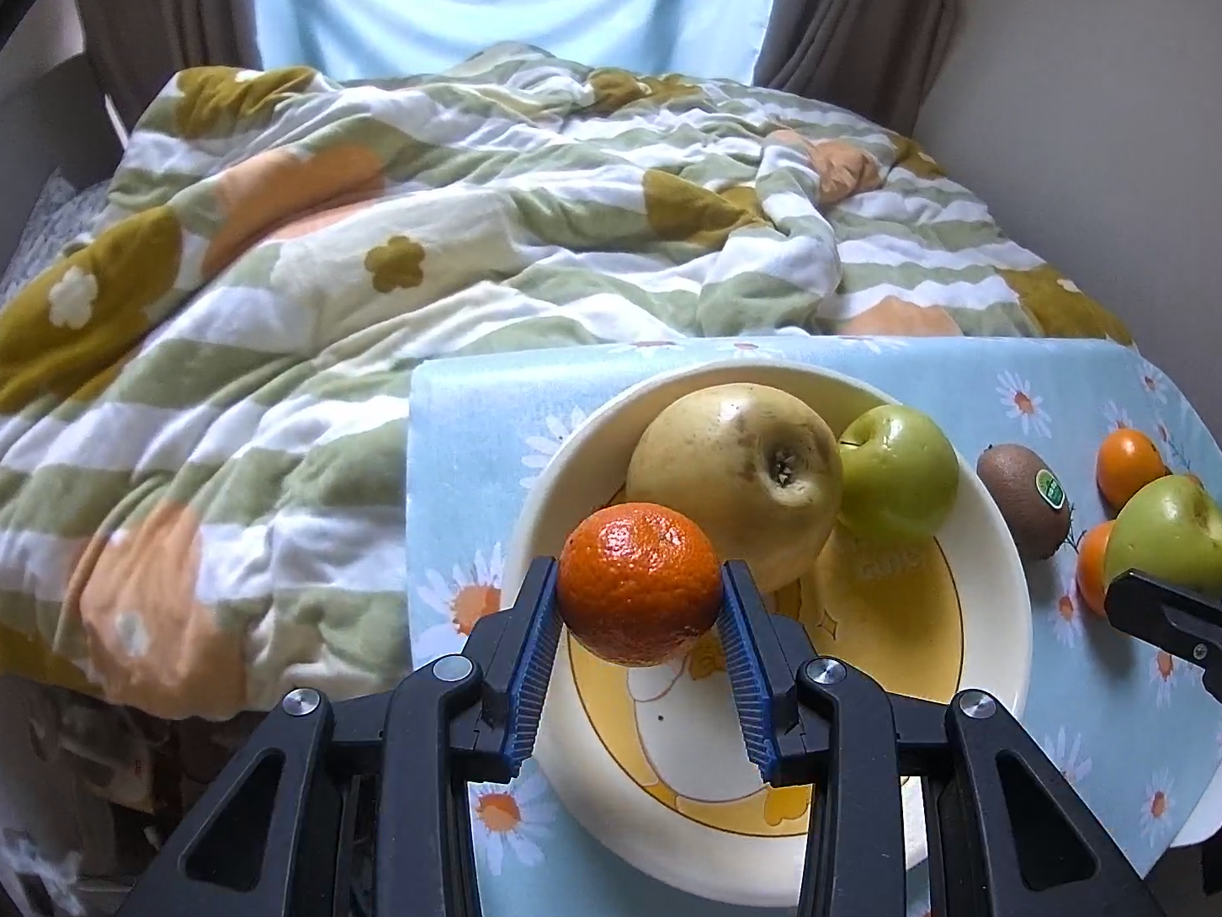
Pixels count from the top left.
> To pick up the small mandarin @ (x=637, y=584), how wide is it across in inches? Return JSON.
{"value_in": 1.4}
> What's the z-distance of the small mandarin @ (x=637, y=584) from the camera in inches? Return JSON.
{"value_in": 3.9}
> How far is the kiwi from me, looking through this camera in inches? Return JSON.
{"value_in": 7.7}
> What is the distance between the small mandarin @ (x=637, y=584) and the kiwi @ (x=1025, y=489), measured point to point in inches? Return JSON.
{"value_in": 8.1}
